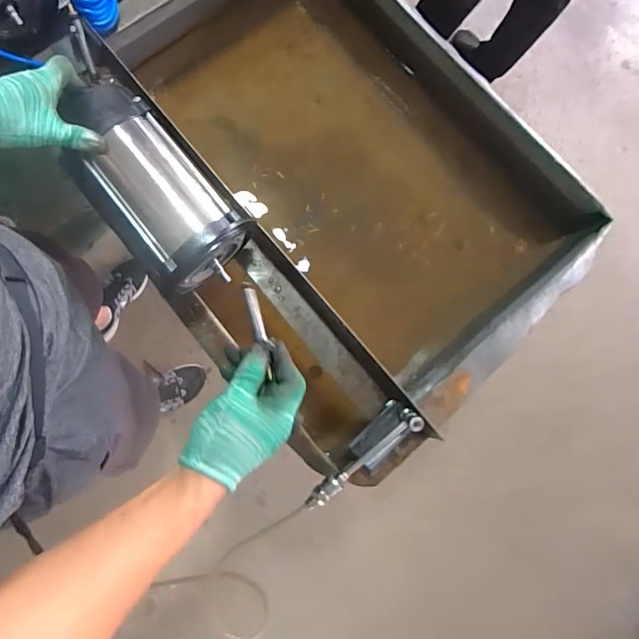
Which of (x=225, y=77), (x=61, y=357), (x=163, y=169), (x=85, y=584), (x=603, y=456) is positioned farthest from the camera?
(x=603, y=456)

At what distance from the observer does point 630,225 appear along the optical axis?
5.252 ft

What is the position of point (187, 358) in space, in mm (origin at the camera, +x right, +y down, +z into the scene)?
(-405, 111, 1264)

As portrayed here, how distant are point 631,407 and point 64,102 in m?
1.661

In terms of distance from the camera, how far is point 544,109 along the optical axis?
1538mm

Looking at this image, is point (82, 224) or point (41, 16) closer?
point (41, 16)

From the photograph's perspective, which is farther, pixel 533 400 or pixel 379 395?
pixel 533 400

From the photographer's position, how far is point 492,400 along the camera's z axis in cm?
143.7

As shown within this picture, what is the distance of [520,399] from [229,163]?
3.632ft

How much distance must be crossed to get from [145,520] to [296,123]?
2.248 ft

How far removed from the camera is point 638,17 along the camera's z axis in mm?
1596

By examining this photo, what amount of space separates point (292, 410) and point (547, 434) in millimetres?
1210

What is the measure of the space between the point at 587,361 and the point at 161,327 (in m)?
1.316

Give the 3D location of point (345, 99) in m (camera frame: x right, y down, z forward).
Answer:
(0.045, -0.420, 0.792)

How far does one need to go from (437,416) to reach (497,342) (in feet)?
0.432

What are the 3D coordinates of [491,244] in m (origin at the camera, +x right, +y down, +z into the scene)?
(0.302, -0.144, 0.840)

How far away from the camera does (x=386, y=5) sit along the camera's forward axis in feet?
2.269

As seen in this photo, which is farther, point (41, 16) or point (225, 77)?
point (225, 77)

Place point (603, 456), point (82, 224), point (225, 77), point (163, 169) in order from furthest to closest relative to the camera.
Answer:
point (603, 456)
point (82, 224)
point (225, 77)
point (163, 169)

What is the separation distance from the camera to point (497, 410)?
143.9 centimetres

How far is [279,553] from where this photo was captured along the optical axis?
1.393 meters

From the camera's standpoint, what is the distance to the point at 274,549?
54.93 inches

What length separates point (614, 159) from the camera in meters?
1.573
